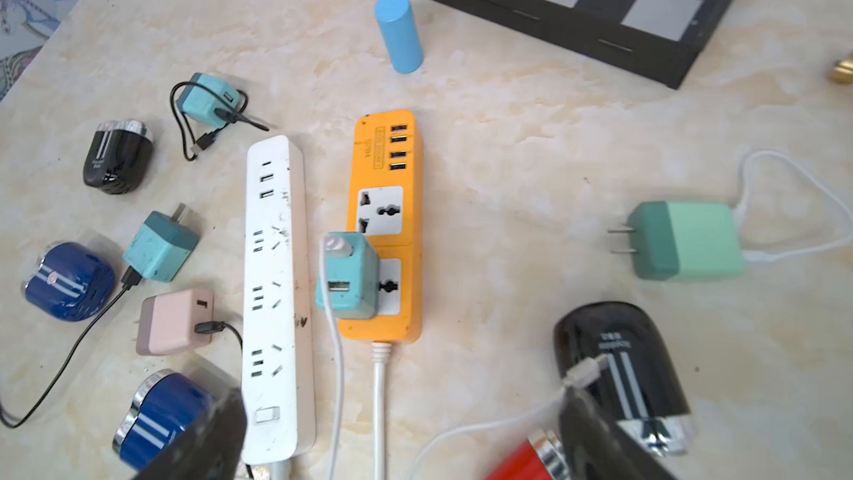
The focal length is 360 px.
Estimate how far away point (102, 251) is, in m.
0.349
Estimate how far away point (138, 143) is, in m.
0.360
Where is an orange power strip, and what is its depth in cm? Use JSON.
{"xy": [386, 180], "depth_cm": 26.1}
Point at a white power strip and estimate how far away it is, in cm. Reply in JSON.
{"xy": [276, 302], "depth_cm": 25.6}
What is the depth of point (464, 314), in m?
0.246
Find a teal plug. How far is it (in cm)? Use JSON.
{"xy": [351, 267], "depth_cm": 19.4}
